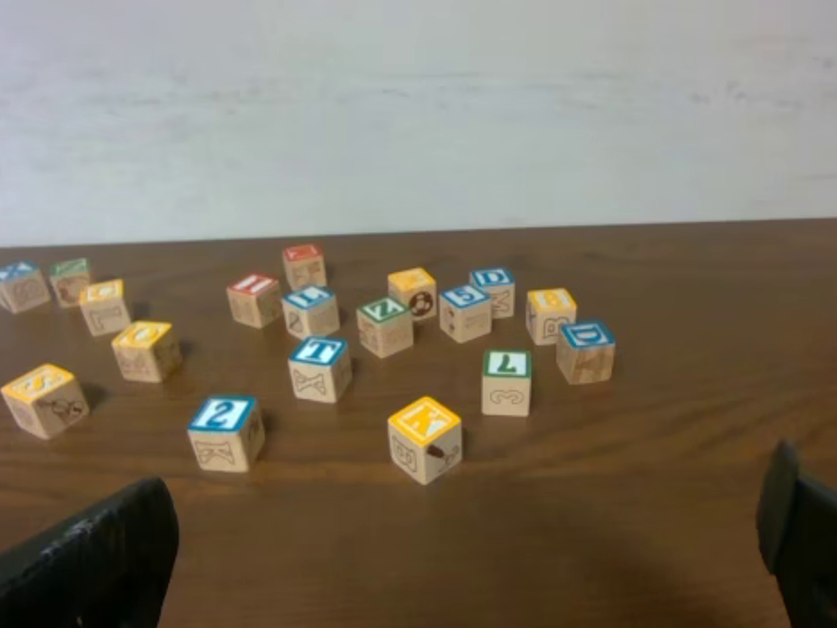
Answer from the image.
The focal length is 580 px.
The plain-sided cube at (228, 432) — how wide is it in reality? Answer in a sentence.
Edge to edge, the plain-sided cube at (228, 432) spans 4.0 cm.
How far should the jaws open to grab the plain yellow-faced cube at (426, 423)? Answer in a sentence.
The plain yellow-faced cube at (426, 423) has a width of 4.4 cm.
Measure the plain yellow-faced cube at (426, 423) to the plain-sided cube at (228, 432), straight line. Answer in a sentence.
The plain yellow-faced cube at (426, 423) and the plain-sided cube at (228, 432) sit about 10.7 cm from each other.
